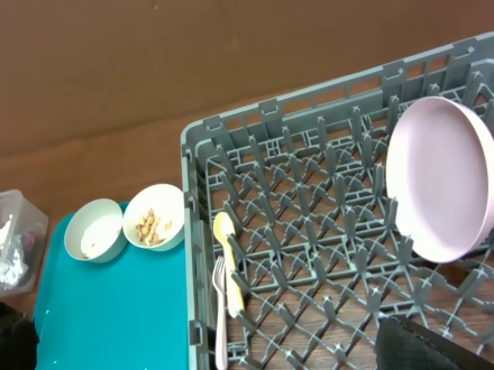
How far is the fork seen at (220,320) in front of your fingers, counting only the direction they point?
12.4 in along the approach axis.
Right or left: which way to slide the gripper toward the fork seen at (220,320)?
Pretty sure it's right.
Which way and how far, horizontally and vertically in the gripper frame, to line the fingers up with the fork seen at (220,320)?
Go 0.7 in right and 11.2 in down.
